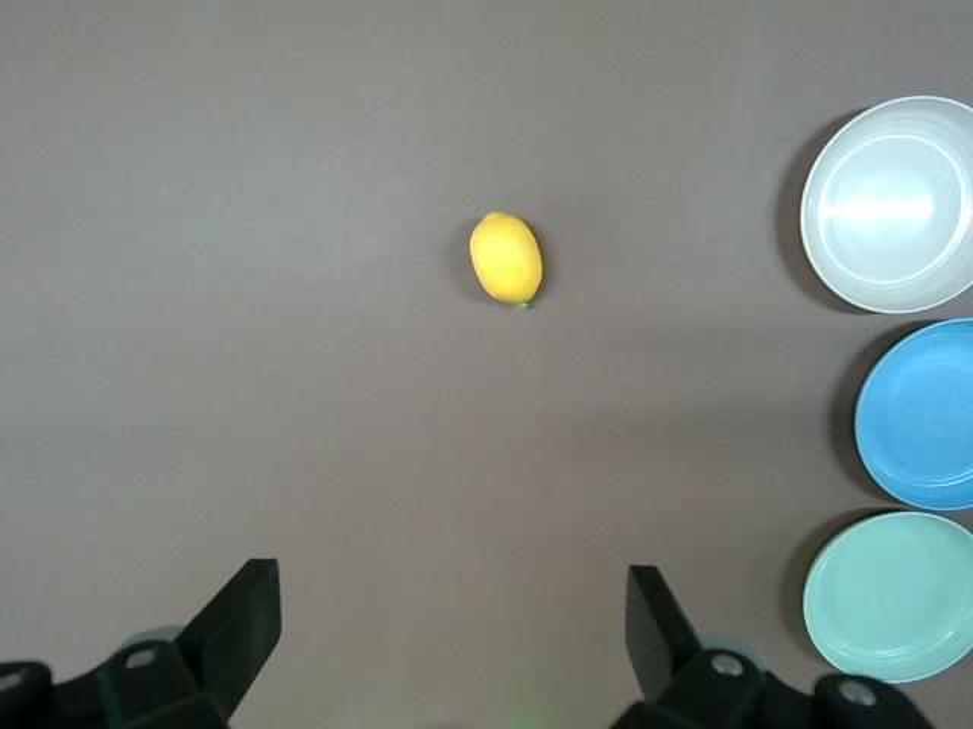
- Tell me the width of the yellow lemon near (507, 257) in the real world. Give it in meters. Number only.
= 0.063
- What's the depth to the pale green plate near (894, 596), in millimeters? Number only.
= 636
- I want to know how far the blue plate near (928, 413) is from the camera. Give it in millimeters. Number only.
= 598
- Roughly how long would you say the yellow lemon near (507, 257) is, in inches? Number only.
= 3.6
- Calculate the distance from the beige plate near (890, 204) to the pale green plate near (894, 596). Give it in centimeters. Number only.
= 41.7
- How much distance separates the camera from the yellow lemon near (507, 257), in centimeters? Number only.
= 52.7
